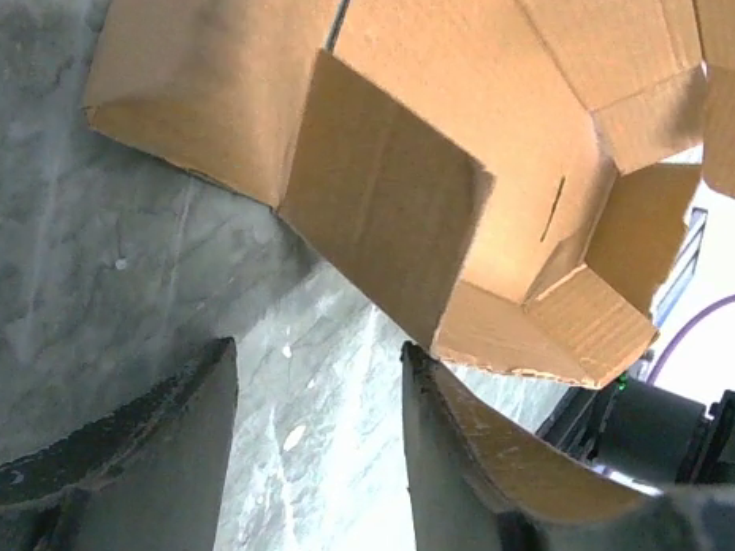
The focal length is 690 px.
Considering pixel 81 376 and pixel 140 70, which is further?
pixel 81 376

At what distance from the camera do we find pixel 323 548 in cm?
21.9

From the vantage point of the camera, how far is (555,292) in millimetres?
296

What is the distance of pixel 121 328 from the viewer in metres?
0.127

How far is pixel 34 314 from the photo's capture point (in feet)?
0.364

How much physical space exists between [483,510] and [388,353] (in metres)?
0.152

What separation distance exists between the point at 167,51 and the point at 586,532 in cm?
8.7

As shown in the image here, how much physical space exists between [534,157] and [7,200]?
18.1 cm

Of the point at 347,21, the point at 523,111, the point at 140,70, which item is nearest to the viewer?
the point at 140,70

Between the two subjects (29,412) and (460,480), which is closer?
(460,480)

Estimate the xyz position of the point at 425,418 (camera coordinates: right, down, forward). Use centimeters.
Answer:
(0.8, 2.1, 9.9)

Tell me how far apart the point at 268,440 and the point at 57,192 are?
9.1cm

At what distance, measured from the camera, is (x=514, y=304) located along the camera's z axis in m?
0.268

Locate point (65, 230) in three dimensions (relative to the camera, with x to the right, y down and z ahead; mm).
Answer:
(-50, -7, 111)

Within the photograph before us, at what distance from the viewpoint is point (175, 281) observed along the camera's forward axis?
13.4 cm

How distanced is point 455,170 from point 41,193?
66mm

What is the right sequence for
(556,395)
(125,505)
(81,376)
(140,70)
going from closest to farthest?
(125,505)
(140,70)
(81,376)
(556,395)

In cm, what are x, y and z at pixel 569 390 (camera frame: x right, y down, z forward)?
(12.2, 6.9, 41.7)

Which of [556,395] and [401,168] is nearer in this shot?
[401,168]

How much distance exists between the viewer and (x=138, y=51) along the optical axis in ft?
0.333

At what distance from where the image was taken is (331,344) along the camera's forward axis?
7.40 inches

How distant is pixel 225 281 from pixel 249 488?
61 mm

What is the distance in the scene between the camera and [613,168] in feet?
1.005
